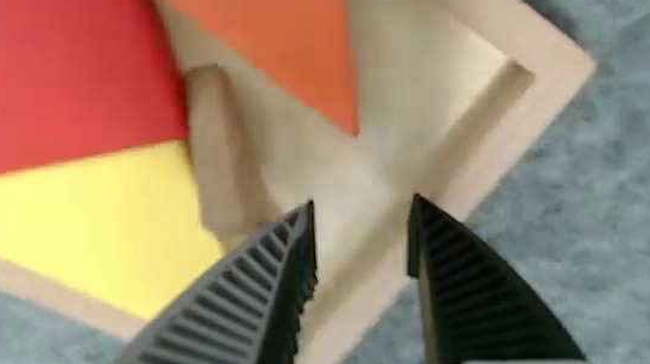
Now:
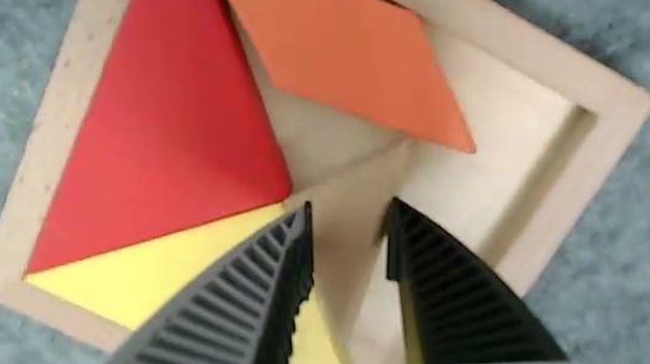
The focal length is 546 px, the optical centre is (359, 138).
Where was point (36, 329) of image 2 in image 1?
out of view
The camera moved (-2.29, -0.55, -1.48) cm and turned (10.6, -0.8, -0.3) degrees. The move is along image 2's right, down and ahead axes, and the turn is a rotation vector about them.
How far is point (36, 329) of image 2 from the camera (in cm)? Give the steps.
Match in image 1: out of view, so can't triangulate
Depth ≈ 14.1 cm
